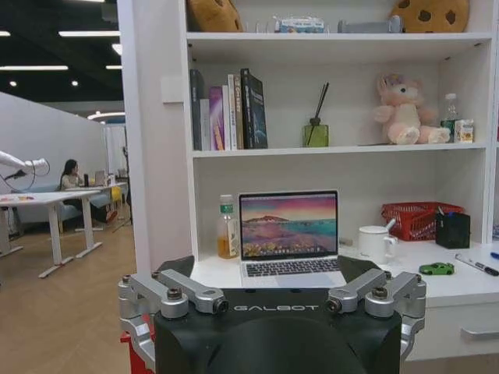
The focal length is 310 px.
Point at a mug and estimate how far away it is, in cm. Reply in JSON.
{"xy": [376, 245], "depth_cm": 87.5}
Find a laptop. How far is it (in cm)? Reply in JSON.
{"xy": [288, 229], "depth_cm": 91.7}
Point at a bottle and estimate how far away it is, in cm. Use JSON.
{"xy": [228, 238], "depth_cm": 96.8}
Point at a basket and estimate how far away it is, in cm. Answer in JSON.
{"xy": [415, 217], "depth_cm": 107.0}
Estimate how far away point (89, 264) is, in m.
3.29
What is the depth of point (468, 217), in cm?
98.3
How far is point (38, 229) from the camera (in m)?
5.11
